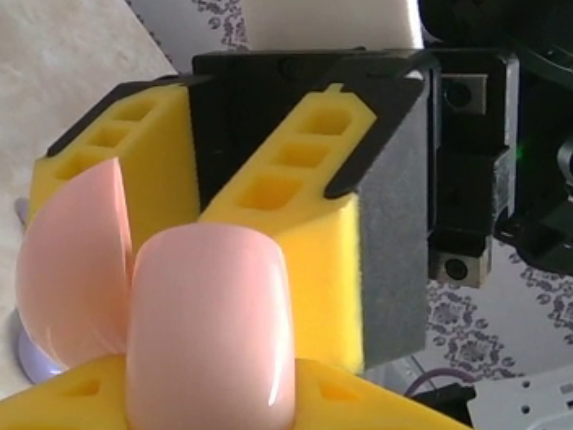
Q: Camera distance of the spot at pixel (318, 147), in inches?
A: 4.9
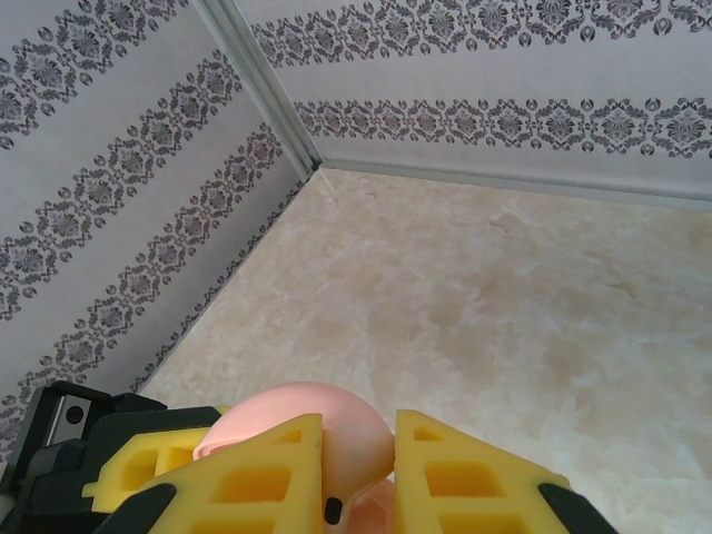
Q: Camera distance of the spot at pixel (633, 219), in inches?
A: 18.6
